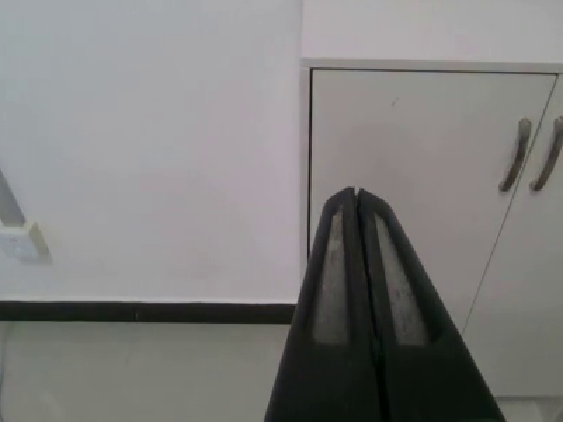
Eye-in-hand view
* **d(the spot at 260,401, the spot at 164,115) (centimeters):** 65
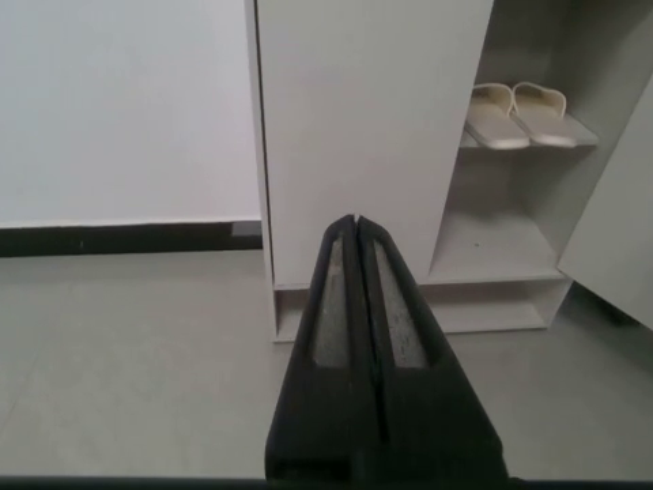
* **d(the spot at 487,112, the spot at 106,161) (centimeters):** 70
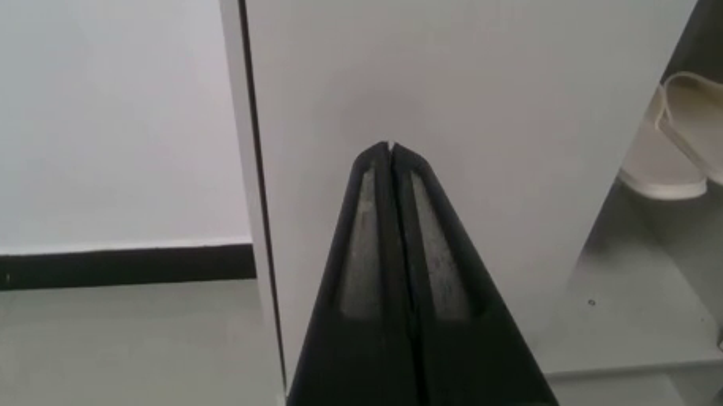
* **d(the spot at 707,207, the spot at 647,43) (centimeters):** 42
